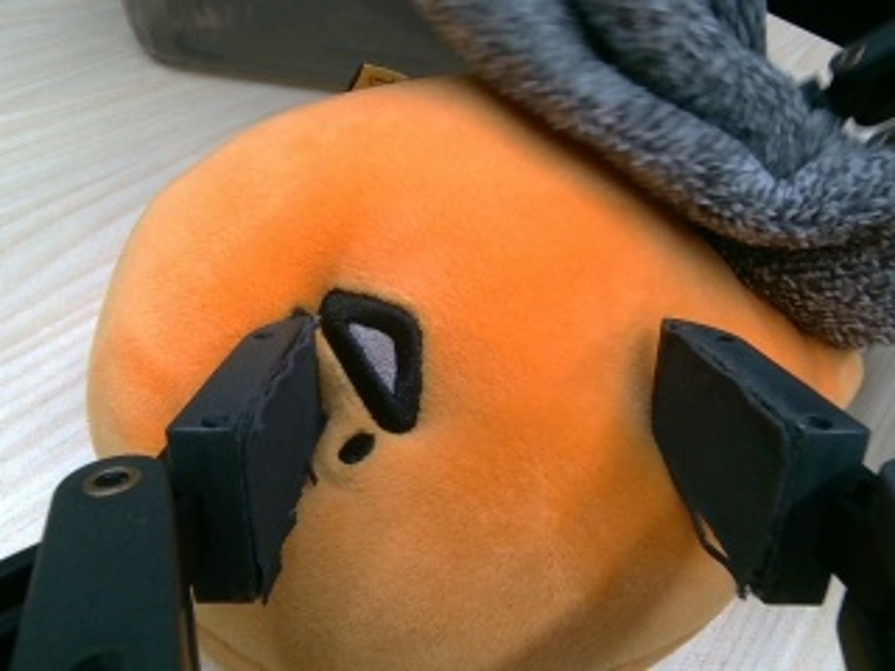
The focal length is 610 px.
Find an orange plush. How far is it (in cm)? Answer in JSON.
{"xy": [490, 552], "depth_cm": 9.5}
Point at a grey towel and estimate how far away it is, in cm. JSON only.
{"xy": [848, 225], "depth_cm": 11.2}
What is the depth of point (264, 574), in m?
0.070
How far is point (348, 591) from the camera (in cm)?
9.4
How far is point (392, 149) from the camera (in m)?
0.103
